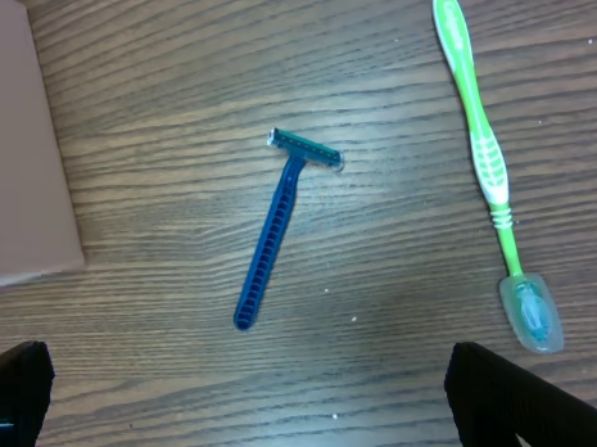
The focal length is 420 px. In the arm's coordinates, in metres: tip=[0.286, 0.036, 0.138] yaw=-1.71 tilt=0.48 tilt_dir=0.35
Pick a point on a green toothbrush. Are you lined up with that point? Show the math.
Green toothbrush: pixel (484, 153)
Where the gripper would land: (305, 273)
Gap right in the picture ≈ 0.089 m
Gap up in the picture ≈ 0.065 m
Picture right, in the arm's axes = (cos(yaw), sin(yaw)) = (cos(-1.71), sin(-1.71)) = (-0.139, -0.990)
Picture up, in the arm's axes = (-sin(yaw), cos(yaw)) = (0.990, -0.139)
Move = gap right × picture right + gap up × picture up = 0.089 × (-0.139, -0.990) + 0.065 × (0.990, -0.139) = (0.052, -0.097) m
Target = tip + move = (0.286, 0.036) + (0.052, -0.097) = (0.338, -0.061) m
Distance to move = √(0.052² + (-0.097)²) = 0.110 m
Lined up (within 0.02 m)? 0.110 ≥ 0.02, so no
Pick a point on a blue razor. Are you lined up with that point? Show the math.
Blue razor: pixel (272, 235)
Where the gripper would land: (305, 273)
Gap right in the picture ≈ -0.019 m
Gap up in the picture ≈ 0.022 m
Picture right, in the arm's axes = (cos(yaw), sin(yaw)) = (cos(-1.71), sin(-1.71)) = (-0.139, -0.990)
Picture up, in the arm's axes = (-sin(yaw), cos(yaw)) = (0.990, -0.139)
Move = gap right × picture right + gap up × picture up = -0.019 × (-0.139, -0.990) + 0.022 × (0.990, -0.139) = (0.024, 0.016) m
Target = tip + move = (0.286, 0.036) + (0.024, 0.016) = (0.310, 0.052) m
Distance to move = √(0.024² + 0.016²) = 0.029 m
Lined up (within 0.02 m)? 0.029 ≥ 0.02, so no
